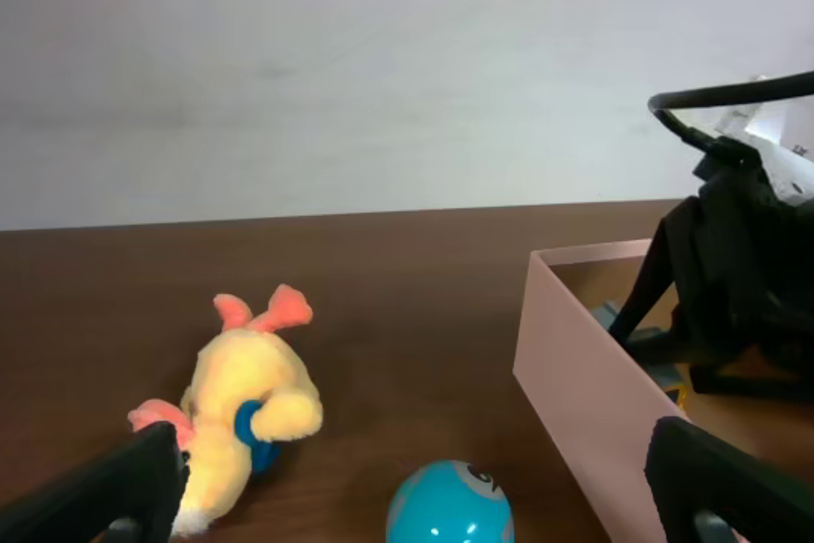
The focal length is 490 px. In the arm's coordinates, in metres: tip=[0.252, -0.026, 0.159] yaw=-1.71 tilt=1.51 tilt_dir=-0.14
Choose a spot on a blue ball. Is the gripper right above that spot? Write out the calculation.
Blue ball: pixel (451, 506)
Where the gripper would land: below the picture
Gap right in the picture ~ 0.015 m
Gap up in the picture ~ 0.066 m
Picture right, in the arm's axes = (cos(yaw), sin(yaw)) = (cos(-1.71), sin(-1.71)) = (-0.139, -0.990)
Picture up, in the arm's axes = (-sin(yaw), cos(yaw)) = (0.990, -0.139)
Move = gap right * picture right + gap up * picture up = 0.015 * (-0.139, -0.990) + 0.066 * (0.990, -0.139) = (0.063, -0.024) m
New position = tip + move = (0.252, -0.026) + (0.063, -0.024) = (0.315, -0.050) m
Length of the move = sqrt(0.063**2 + (-0.024)**2) = 0.067 m
Lined up (within 0.02 m)? 0.067 >= 0.02, so no
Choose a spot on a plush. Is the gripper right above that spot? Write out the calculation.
Plush: pixel (249, 408)
Where the gripper would land: below the picture
Gap right in the picture ~ -0.091 m
Gap up in the picture ~ 0.128 m
Picture right, in the arm's axes = (cos(yaw), sin(yaw)) = (cos(-1.71), sin(-1.71)) = (-0.139, -0.990)
Picture up, in the arm's axes = (-sin(yaw), cos(yaw)) = (0.990, -0.139)
Move = gap right * picture right + gap up * picture up = -0.091 * (-0.139, -0.990) + 0.128 * (0.990, -0.139) = (0.139, 0.072) m
New position = tip + move = (0.252, -0.026) + (0.139, 0.072) = (0.391, 0.046) m
Length of the move = sqrt(0.139**2 + 0.072**2) = 0.157 m
Lined up (within 0.02 m)? 0.157 >= 0.02, so no
